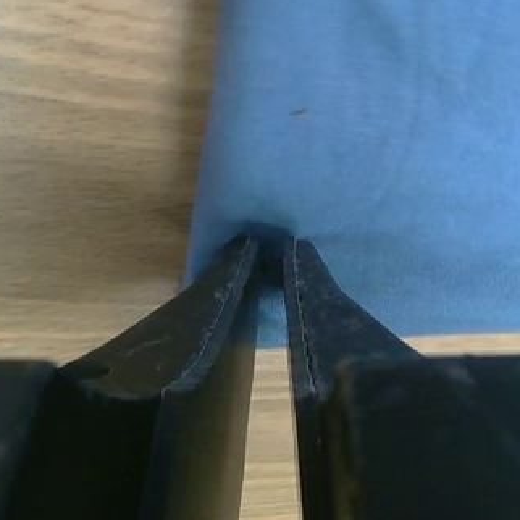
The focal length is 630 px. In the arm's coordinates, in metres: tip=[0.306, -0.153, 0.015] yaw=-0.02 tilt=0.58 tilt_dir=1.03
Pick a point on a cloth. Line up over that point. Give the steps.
Cloth: at (512, 49)
Going straight down, the gripper lands at: (264, 242)
Offset right in the picture ≈ 0.063 m
Offset up in the picture ≈ 0.043 m
Picture right, in the arm's axes = (cos(yaw), sin(yaw)) = (cos(-0.02), sin(-0.02)) = (1.000, -0.020)
Picture up, in the arm's axes = (-sin(yaw), cos(yaw)) = (0.020, 1.000)
Move = offset right × picture right + offset up × picture up = 0.063 × (1.000, -0.020) + 0.043 × (0.020, 1.000) = (0.064, 0.042) m
Target = tip + move = (0.306, -0.153) + (0.064, 0.042) = (0.370, -0.111) m
Distance to move = √(0.064² + 0.042²) = 0.077 m
Lined up already (within 0.02 m)? 0.077 ≥ 0.02, so no
